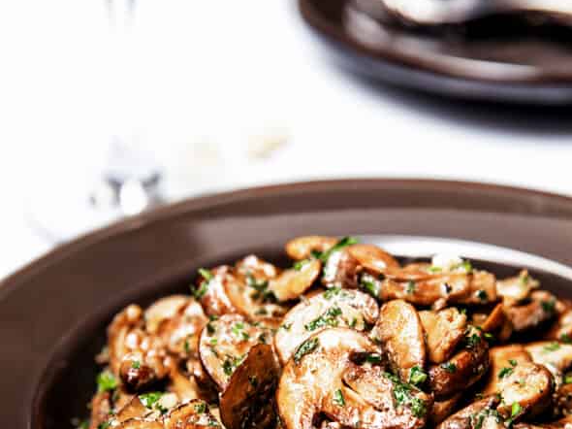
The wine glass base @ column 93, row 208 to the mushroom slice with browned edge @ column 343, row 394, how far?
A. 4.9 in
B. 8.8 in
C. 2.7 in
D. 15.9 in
B
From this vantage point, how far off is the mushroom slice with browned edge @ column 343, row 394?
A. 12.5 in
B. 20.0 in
B
